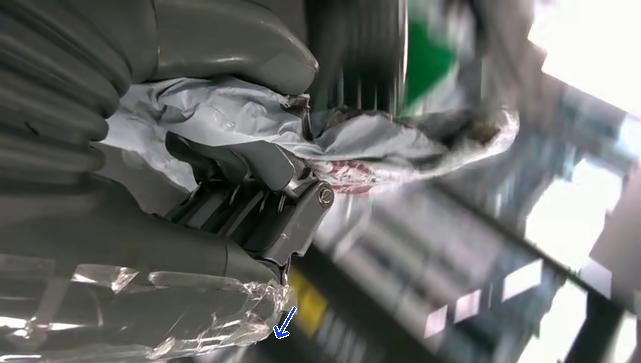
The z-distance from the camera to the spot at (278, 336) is 396 mm.
